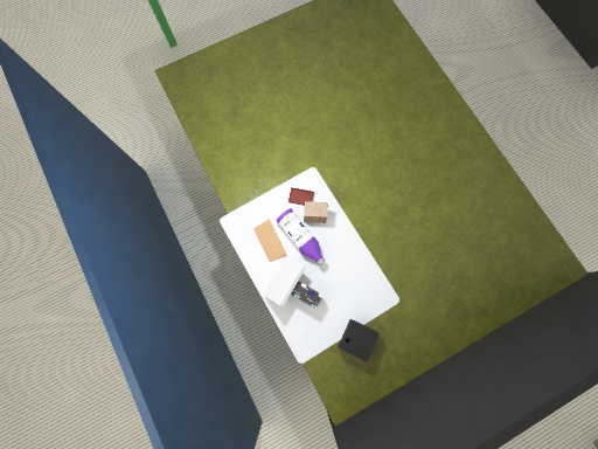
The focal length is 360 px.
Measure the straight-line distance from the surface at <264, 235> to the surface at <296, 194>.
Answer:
0.182m
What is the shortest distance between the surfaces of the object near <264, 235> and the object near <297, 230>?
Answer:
0.017m
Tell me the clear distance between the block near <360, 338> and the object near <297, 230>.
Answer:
0.195m
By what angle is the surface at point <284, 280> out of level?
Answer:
49 deg
